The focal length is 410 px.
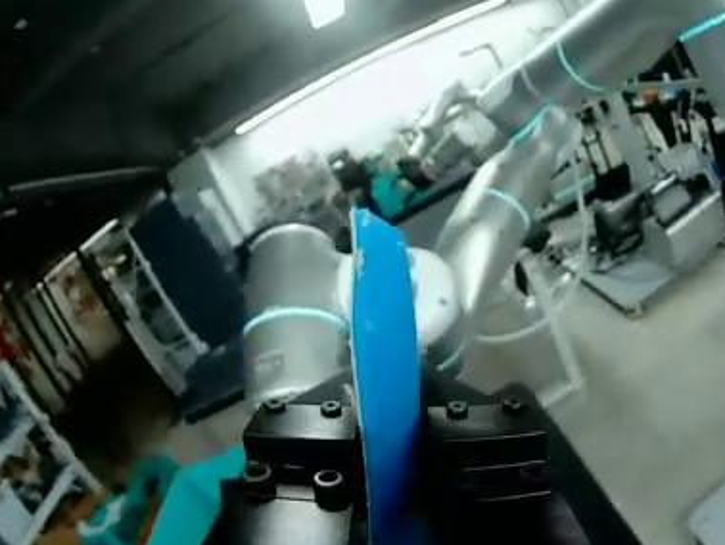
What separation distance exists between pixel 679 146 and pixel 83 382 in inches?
198.49

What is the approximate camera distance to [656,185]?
143.9 cm

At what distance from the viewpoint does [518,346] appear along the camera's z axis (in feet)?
6.253

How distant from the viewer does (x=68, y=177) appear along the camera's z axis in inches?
136.84

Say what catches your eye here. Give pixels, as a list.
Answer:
- insole [382, 386]

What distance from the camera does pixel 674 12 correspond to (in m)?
0.193

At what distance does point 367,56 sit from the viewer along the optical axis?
465.1 cm

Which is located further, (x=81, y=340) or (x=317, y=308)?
(x=81, y=340)

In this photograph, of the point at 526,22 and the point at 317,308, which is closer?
the point at 317,308

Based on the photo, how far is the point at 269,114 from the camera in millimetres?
5071

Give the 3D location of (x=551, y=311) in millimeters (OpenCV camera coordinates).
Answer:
(651, 151, 1304)

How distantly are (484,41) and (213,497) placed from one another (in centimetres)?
539.0

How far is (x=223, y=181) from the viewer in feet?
17.681

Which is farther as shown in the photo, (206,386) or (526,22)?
(526,22)

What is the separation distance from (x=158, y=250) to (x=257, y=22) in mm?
3133

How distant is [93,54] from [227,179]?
2.930 metres

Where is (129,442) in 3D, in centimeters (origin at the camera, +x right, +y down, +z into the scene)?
(-197.3, 148.5, 281.5)

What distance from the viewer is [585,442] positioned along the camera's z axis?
120.0cm
